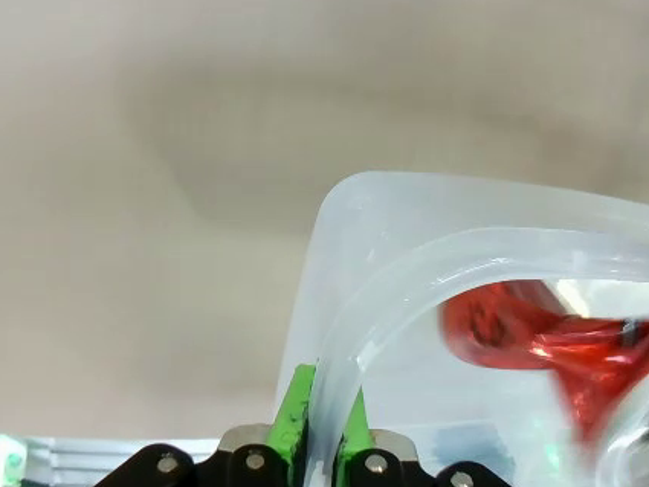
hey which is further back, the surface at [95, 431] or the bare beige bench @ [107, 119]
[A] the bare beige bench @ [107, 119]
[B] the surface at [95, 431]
B
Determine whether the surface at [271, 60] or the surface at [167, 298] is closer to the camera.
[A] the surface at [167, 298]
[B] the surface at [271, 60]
B
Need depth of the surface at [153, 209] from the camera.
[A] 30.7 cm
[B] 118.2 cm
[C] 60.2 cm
A
